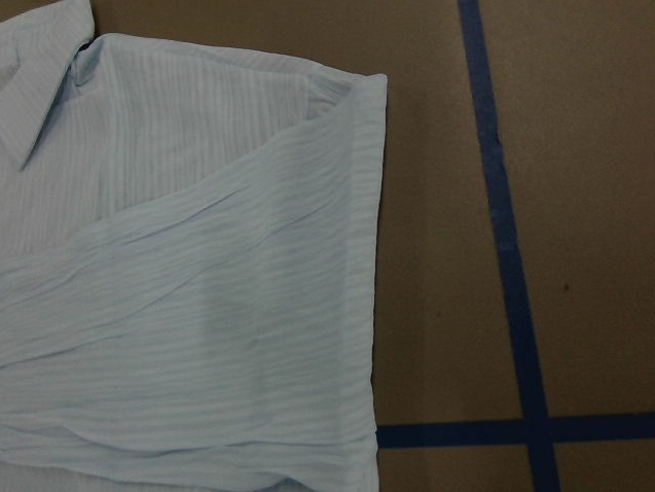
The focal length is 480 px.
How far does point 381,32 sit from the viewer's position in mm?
253

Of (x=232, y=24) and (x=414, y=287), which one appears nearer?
(x=414, y=287)

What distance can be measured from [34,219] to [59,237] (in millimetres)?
25

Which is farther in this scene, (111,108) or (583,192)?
(111,108)

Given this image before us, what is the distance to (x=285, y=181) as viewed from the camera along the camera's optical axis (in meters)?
0.248

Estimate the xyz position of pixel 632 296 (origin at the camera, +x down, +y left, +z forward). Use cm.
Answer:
(2.1, -12.5, 19.4)

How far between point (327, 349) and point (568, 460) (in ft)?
0.351

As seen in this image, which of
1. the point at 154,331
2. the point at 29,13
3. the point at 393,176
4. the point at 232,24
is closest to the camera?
the point at 393,176

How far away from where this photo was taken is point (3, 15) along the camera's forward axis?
352 millimetres

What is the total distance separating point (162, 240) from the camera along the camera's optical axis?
26.6 centimetres

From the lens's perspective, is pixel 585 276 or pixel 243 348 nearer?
pixel 585 276

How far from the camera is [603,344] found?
19.4 centimetres

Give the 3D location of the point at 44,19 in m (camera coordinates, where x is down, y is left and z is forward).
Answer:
(-0.161, 0.200, 0.335)

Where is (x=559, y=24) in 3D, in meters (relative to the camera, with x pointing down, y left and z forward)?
(-0.106, -0.111, 0.226)

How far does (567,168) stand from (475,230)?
0.048 m

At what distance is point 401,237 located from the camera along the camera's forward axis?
0.747ft

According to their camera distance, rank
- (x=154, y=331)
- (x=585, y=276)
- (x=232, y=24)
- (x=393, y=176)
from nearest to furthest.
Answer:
(x=585, y=276) < (x=393, y=176) < (x=154, y=331) < (x=232, y=24)

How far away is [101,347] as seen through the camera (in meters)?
0.264

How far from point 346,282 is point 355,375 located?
0.041 metres

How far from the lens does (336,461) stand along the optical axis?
0.661 feet

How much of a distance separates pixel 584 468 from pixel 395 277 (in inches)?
4.25

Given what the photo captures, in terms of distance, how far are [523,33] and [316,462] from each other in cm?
22.2

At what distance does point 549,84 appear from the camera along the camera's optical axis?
0.726 feet
